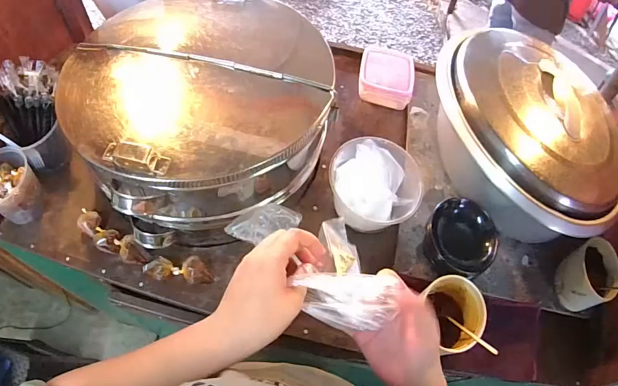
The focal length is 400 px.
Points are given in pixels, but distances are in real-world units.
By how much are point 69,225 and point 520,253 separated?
803 mm

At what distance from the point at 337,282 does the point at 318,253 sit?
0.034m

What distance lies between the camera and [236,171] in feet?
1.481

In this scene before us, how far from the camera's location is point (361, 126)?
2.501ft

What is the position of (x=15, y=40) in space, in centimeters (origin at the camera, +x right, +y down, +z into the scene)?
(-51.2, -29.5, 54.0)

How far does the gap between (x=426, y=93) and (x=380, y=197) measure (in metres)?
0.309

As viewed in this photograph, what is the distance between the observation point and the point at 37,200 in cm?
58.5

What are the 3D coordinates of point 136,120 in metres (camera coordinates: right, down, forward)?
(-0.519, -0.230, 1.130)

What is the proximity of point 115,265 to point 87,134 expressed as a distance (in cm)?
23.2

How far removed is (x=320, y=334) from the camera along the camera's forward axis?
561mm

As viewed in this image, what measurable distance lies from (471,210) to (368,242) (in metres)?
0.180

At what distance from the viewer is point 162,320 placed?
22.83 inches

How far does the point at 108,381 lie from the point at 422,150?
633 mm

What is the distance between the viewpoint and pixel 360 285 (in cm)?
38.5

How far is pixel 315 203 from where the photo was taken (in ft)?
2.161

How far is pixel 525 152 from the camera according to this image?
0.521 meters

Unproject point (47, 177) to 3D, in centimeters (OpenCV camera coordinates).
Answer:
(-49.6, -3.7, 64.4)

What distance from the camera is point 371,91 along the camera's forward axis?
75.6 cm
